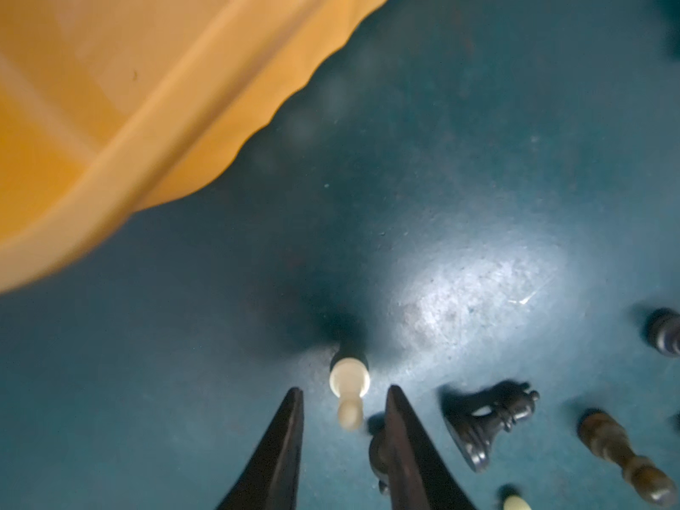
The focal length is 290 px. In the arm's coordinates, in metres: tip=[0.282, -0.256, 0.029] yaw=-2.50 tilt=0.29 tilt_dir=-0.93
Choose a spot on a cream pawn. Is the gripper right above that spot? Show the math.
Cream pawn: at (349, 380)
Spot straight below the gripper: (343, 408)
Error right in the image ≈ 0.002 m
Error up in the image ≈ 0.002 m
Image right, in the arm's axes = (cos(yaw), sin(yaw)) = (cos(-2.50), sin(-2.50)) = (-0.801, -0.598)
Image up, in the arm's axes = (-sin(yaw), cos(yaw)) = (0.598, -0.801)
Move = error right × image right + error up × image up = 0.002 × (-0.801, -0.598) + 0.002 × (0.598, -0.801) = (0.000, -0.003) m
Target = tip + move = (0.282, -0.256) + (0.000, -0.003) = (0.282, -0.259) m
Distance to move = √(0.000² + (-0.003)²) = 0.003 m
Lined up (within 0.02 m)? 0.003 < 0.02, so yes
